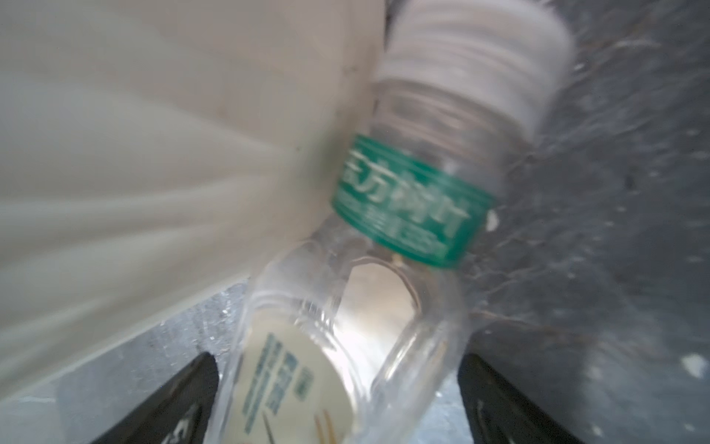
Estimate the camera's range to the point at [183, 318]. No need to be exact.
approximately 0.19 m

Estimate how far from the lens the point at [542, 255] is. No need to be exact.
approximately 0.08 m

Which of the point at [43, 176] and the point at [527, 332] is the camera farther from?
the point at [527, 332]

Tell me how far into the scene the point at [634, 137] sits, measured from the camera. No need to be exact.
approximately 0.07 m

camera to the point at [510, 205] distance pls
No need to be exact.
approximately 0.08 m

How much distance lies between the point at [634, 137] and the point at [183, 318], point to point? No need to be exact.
approximately 0.25 m

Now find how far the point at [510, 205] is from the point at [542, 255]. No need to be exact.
approximately 0.02 m

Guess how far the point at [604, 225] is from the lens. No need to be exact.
approximately 0.07 m

